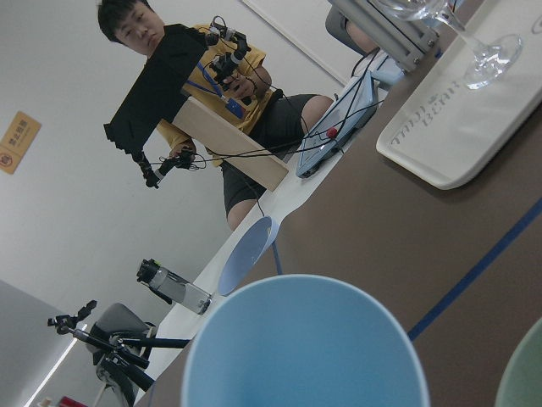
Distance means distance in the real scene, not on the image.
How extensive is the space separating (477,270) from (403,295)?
69mm

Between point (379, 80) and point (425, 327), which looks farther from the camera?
point (379, 80)

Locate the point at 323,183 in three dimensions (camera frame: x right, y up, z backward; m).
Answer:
(0.099, 0.042, -0.739)

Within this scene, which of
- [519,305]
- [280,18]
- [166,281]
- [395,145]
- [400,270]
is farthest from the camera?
[280,18]

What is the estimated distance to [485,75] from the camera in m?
0.506

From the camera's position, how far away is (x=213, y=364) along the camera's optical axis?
0.167 meters

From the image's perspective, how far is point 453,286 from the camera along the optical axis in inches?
13.60

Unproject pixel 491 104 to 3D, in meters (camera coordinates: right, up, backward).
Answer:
(0.265, 0.122, -0.474)

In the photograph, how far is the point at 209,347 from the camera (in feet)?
0.545

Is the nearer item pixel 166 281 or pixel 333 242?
pixel 333 242

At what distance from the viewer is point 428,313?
1.113 feet

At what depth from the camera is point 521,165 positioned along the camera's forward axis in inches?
16.16

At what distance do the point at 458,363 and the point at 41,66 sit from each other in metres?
2.607

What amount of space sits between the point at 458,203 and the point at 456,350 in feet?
0.622

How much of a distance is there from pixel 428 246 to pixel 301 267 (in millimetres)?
184

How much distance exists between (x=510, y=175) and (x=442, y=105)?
18.8 cm

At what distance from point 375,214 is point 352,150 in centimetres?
28.0

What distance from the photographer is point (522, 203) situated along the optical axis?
0.368 m

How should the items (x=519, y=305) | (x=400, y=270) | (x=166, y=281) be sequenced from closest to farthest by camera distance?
(x=519, y=305) < (x=400, y=270) < (x=166, y=281)

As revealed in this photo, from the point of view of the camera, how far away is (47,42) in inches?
87.39

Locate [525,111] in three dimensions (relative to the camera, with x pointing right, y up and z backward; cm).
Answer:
(27.5, 10.2, -42.4)

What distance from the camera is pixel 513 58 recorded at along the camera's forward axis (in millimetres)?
473

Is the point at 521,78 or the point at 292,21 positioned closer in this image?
the point at 521,78
